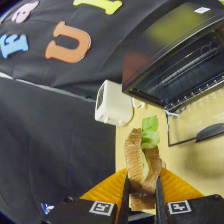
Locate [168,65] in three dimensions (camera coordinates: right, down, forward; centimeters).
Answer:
(10.7, -11.1, 23.1)

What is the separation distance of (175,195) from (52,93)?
1.052 m

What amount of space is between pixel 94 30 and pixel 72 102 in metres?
0.619

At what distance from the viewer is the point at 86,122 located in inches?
38.62

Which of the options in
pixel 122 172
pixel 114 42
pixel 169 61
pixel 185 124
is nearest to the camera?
pixel 122 172

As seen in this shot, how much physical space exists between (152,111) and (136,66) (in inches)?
9.80

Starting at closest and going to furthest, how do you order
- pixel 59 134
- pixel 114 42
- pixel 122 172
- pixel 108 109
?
pixel 122 172 → pixel 108 109 → pixel 114 42 → pixel 59 134

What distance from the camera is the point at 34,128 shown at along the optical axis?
32.48 inches

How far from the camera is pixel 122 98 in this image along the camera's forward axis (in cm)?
57.9

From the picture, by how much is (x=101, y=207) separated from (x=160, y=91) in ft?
1.054

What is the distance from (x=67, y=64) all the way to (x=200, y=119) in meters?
0.855

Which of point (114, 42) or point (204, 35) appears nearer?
point (204, 35)

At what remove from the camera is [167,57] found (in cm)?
20.9

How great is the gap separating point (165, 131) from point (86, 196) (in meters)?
0.369

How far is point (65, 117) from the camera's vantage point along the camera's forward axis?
3.073 ft

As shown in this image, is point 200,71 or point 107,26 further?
point 107,26

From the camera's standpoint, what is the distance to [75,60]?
0.772 metres

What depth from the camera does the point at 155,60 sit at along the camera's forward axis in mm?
228

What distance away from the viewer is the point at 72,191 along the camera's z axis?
0.766m

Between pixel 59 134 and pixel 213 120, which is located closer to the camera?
pixel 213 120

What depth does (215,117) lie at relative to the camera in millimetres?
238

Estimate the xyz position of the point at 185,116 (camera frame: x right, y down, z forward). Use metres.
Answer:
(0.208, 0.012, 0.327)

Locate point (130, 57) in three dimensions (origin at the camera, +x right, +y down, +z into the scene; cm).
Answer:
(4.5, -18.2, 34.8)
